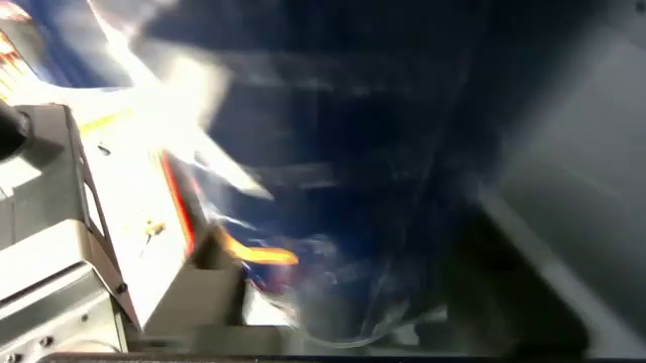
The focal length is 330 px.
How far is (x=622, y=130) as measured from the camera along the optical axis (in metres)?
0.191

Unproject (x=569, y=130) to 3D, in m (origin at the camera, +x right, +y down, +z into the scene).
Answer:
(0.147, -0.030, 0.194)

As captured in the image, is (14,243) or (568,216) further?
(14,243)

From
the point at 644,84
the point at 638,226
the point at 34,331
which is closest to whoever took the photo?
the point at 638,226

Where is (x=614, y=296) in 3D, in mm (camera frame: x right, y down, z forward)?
(130, 52, 145)

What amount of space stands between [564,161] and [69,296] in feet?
1.310

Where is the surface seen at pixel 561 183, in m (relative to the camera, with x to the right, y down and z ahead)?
(0.130, 0.001, 0.177)

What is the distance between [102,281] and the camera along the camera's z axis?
0.996 feet

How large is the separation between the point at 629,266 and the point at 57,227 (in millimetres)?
419

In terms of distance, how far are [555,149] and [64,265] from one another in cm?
38.7

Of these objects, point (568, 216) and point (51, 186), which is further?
point (51, 186)

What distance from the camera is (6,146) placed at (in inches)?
12.78

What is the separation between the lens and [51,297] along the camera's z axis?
0.947 ft

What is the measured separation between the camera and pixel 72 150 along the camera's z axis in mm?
351

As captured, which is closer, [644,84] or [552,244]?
[552,244]

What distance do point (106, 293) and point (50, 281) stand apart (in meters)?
0.045

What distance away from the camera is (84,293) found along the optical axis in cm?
29.8

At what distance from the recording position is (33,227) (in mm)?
308

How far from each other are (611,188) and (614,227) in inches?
0.94

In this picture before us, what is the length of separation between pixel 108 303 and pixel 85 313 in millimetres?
20

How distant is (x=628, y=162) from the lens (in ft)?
0.590

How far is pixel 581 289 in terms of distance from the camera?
0.489 ft

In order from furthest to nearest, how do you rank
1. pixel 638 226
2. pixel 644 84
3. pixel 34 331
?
pixel 34 331 → pixel 644 84 → pixel 638 226
